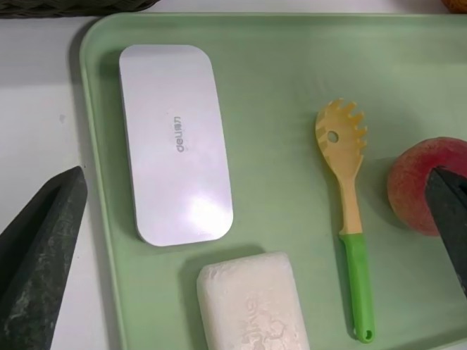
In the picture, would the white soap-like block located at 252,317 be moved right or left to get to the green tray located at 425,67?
right
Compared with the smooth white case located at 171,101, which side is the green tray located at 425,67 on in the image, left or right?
right
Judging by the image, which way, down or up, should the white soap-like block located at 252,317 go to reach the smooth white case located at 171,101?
up
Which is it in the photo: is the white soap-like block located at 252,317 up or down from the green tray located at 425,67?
down
